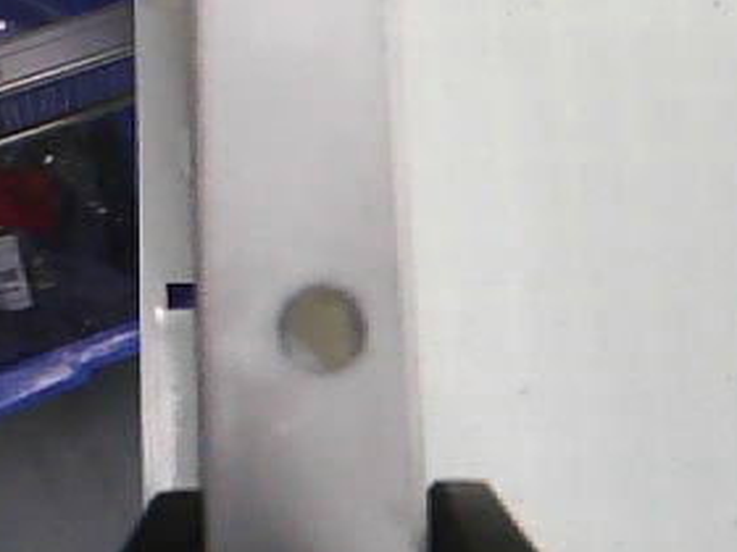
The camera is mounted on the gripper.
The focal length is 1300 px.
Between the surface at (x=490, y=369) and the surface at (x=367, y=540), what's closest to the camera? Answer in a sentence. Between the surface at (x=490, y=369) and the surface at (x=367, y=540), the one closer to the camera is the surface at (x=367, y=540).
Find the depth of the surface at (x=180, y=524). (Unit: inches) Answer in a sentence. Looking through the camera, the surface at (x=180, y=524) is about 4.1 inches away.
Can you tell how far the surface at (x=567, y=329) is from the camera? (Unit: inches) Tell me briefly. The surface at (x=567, y=329) sits 12.8 inches from the camera.
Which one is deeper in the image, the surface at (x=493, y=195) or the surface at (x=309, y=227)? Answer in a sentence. Comparing the surface at (x=493, y=195) and the surface at (x=309, y=227), the more distant object is the surface at (x=493, y=195).
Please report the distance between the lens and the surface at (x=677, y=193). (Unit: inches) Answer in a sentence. From the lens, the surface at (x=677, y=193) is about 13.2 inches away.
